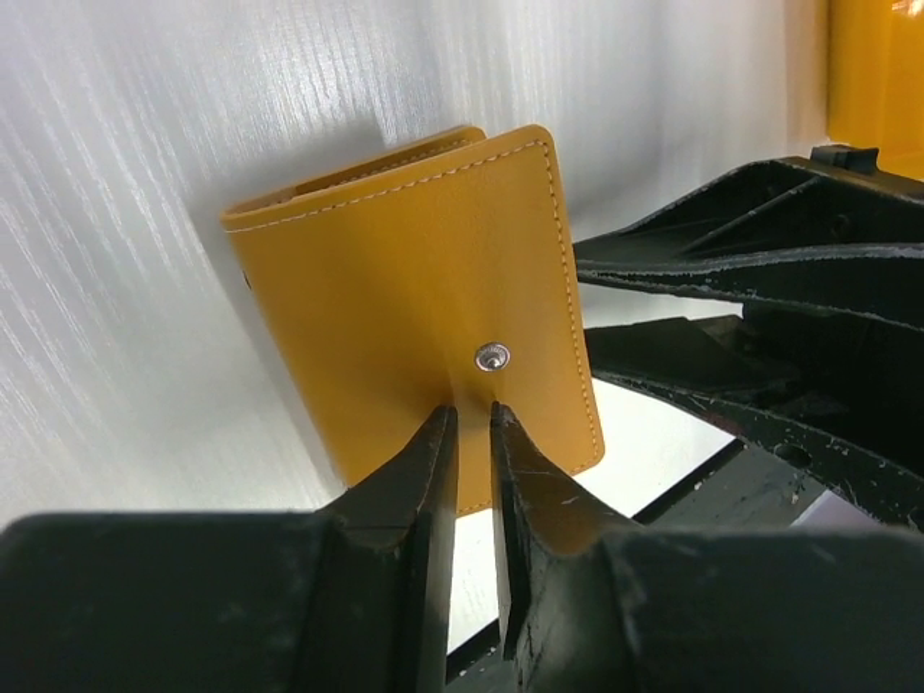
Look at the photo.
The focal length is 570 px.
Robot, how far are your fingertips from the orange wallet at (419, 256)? roughly 4.8 cm
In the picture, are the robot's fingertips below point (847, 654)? no
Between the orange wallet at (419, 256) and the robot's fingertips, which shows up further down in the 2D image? the robot's fingertips
